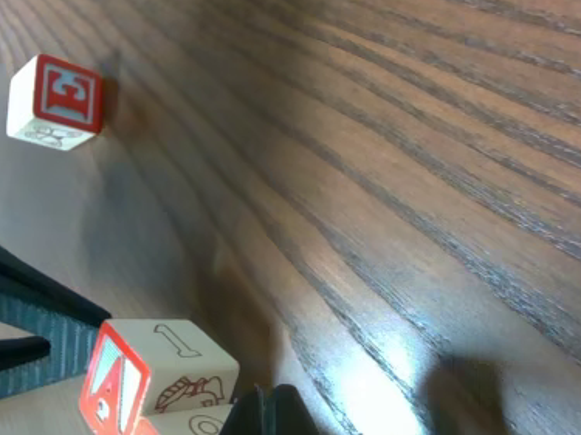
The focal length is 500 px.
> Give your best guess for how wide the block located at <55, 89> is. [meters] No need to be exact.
0.04 meters
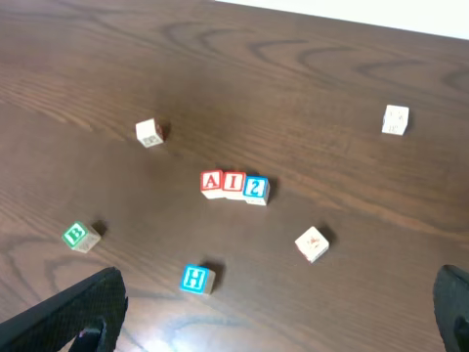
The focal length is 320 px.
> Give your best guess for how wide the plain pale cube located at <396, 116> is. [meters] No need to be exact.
0.03 meters
